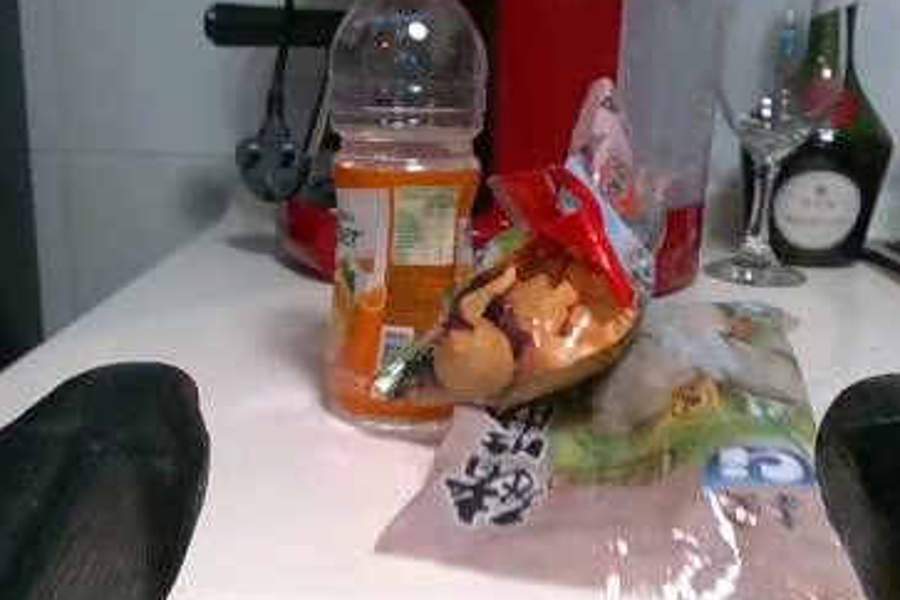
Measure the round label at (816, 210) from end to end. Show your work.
True size ≈ 5.8 cm
Edges: (774, 210), (859, 210)
Apparent size = 859 − 774 = 85 px
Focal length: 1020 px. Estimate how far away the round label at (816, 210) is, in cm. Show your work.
Depth = focal length × true size / apparent size = 1020 × 5.8 / 85 = 69.6 cm
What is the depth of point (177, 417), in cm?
9.2
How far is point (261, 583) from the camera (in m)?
0.277
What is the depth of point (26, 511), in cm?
6.8
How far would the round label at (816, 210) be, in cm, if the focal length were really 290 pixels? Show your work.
Depth = focal length × true size / apparent size = 290 × 5.8 / 85 = 19.8 cm
